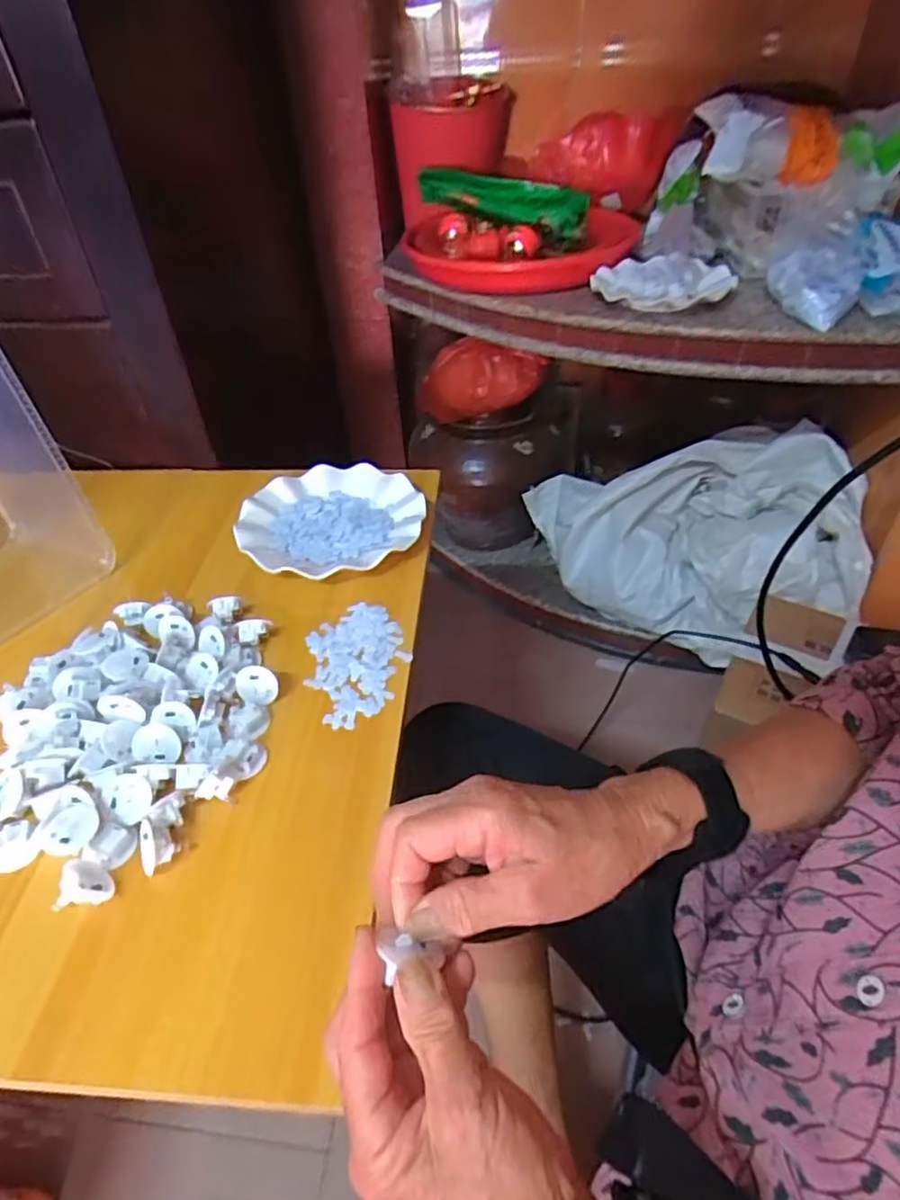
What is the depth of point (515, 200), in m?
0.960
